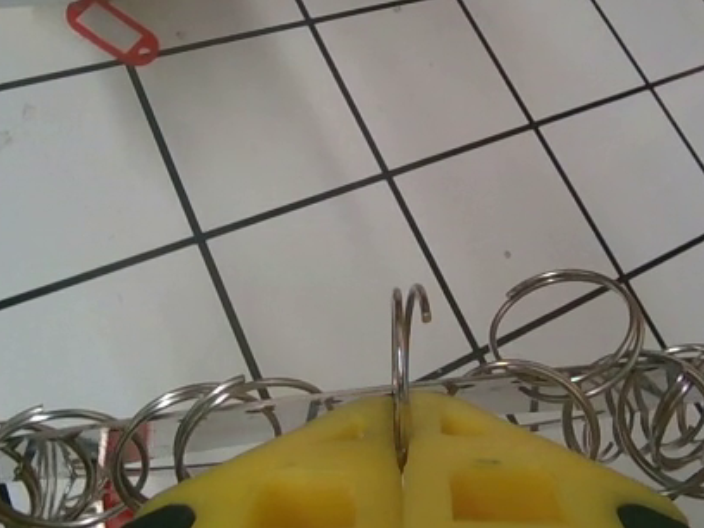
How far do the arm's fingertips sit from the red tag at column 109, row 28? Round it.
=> ~12in
